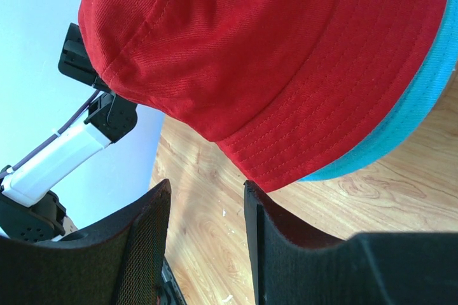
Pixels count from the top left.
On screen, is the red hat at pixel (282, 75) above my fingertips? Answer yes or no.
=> Yes
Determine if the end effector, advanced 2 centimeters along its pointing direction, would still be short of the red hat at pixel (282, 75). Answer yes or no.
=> Yes
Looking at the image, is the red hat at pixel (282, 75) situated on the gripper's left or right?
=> Right
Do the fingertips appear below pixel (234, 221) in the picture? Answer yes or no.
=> No
